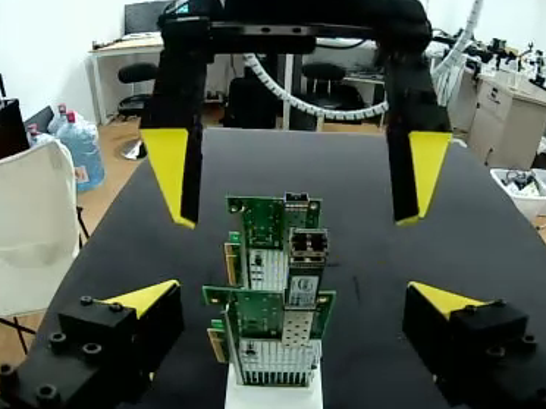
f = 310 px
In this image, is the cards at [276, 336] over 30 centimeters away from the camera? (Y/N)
N
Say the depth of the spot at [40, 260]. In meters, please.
0.864 meters
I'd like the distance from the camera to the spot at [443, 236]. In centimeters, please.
38.5 centimeters
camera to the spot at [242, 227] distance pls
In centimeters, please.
21.8 centimeters
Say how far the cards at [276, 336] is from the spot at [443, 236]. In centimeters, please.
32.3 centimeters
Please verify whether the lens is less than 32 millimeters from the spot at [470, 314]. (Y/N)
N
